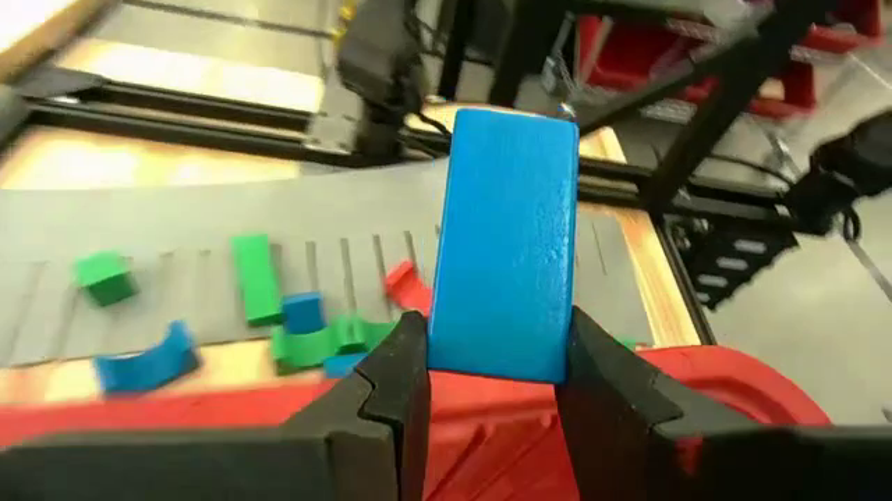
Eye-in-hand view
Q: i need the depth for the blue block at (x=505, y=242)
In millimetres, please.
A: roughly 101 mm
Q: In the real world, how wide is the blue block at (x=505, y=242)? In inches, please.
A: roughly 1.2 in
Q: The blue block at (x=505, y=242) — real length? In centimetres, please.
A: roughly 6.1 cm
